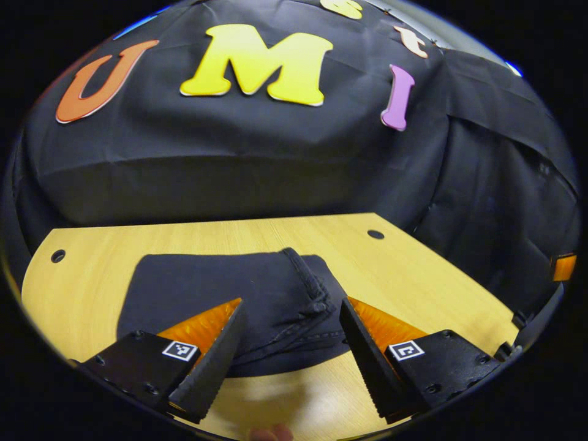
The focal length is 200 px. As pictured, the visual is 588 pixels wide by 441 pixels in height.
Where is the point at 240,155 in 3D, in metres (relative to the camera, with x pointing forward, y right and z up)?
(0.374, -0.111, 0.153)

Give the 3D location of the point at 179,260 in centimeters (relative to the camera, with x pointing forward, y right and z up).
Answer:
(28.6, -19.6, -7.6)

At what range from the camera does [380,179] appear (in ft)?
1.931

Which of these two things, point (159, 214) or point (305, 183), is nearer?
point (159, 214)

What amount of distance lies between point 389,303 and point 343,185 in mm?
379

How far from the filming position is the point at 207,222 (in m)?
0.422

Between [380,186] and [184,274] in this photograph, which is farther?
[380,186]

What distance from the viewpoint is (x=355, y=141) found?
0.469 meters

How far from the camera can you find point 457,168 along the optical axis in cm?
58.0

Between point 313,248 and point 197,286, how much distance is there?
234 mm

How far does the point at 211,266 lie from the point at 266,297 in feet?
0.370

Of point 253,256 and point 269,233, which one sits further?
point 269,233

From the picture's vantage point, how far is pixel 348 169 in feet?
1.678

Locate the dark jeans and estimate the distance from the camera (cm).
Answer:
(250,294), 24.7 cm

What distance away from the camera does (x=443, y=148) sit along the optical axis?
1.982 ft

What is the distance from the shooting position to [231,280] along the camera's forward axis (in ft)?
0.880

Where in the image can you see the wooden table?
(433, 294)

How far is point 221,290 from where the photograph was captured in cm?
24.5

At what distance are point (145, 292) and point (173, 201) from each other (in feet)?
0.777
